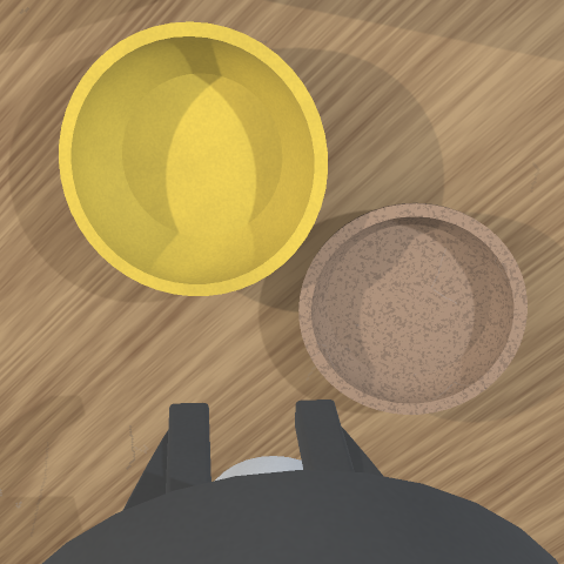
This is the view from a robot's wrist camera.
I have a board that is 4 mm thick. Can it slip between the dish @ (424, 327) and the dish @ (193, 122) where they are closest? Yep
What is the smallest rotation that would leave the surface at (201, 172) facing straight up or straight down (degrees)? About 0 deg
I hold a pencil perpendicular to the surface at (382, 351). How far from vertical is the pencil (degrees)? About 0 deg
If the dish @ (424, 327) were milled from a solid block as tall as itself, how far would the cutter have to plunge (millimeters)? About 9 mm
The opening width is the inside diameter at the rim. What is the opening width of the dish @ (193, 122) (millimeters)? About 63 mm
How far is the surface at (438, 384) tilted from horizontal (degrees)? About 61 deg
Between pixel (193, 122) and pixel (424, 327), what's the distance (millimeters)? About 87 mm
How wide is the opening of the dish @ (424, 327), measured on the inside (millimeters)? About 53 mm
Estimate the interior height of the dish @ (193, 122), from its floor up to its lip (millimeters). About 16 mm
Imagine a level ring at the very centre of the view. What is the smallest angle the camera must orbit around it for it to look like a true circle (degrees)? About 17 deg
